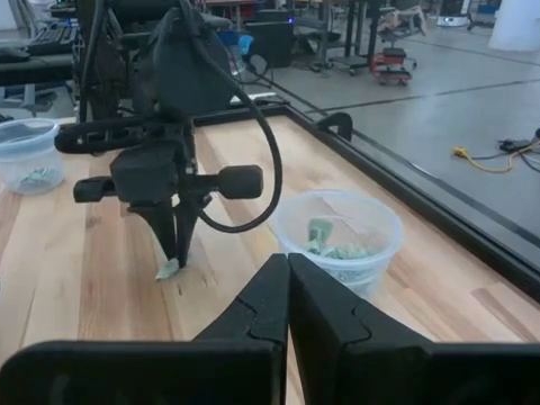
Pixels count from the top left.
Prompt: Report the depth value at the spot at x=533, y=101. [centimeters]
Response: 365cm from the camera.

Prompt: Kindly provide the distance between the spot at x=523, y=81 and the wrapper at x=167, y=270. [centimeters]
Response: My estimate is 507cm.

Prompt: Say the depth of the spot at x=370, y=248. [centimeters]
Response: Somewhere near 34cm.

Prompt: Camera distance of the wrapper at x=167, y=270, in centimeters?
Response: Depth: 38cm.

